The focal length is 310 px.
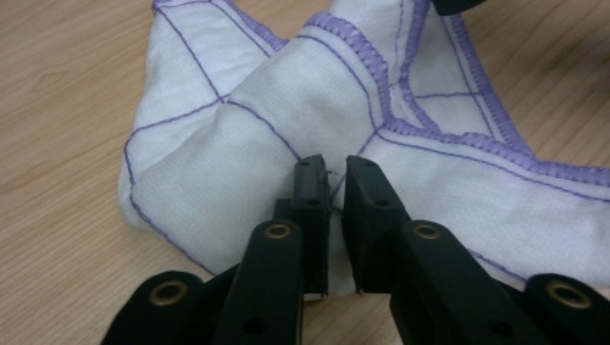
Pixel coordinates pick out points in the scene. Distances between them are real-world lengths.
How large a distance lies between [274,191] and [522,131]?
121 mm

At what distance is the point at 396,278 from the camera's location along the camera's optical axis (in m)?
0.07

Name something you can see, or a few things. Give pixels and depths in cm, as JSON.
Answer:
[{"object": "cloth", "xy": [288, 86], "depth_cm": 9.0}]

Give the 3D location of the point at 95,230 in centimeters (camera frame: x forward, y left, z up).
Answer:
(12.8, 8.7, -2.4)

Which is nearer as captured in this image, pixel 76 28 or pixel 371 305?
pixel 371 305

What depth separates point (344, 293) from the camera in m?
0.11

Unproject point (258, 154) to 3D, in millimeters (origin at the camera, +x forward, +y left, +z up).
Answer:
(87, 13, 5)

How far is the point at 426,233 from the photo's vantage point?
70mm

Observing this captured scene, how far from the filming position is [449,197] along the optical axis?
0.10m

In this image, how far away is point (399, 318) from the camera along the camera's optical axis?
71 mm

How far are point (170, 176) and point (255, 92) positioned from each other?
0.03m

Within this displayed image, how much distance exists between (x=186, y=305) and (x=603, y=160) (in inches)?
6.60

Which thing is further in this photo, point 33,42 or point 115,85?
point 33,42

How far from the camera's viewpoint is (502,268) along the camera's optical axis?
0.09 metres

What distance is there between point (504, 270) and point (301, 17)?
0.550 ft

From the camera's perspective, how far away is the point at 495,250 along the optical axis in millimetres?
93

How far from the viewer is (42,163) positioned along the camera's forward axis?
0.481 feet

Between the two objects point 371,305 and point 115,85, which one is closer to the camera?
point 371,305
